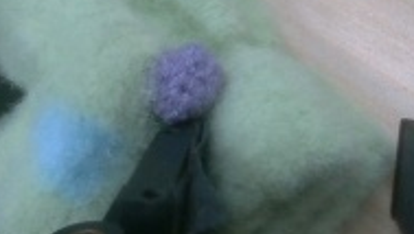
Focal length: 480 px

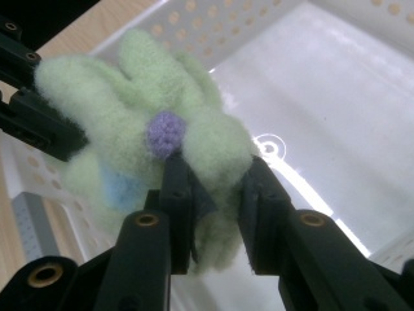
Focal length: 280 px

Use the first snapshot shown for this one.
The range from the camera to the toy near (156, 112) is 0.090 meters.
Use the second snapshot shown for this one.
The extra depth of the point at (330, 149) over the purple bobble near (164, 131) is 0.122 meters.
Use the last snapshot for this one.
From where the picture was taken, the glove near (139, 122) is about 0.090 meters away.
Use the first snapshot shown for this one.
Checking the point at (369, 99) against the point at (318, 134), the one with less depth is the point at (318, 134).
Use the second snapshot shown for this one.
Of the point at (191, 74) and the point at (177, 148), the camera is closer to the point at (177, 148).
